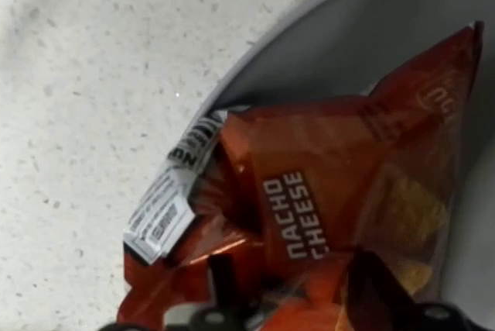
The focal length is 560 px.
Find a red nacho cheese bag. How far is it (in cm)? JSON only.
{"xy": [301, 181], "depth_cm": 15.6}
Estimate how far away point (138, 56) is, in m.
0.205
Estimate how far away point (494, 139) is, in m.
0.210
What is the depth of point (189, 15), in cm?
19.9
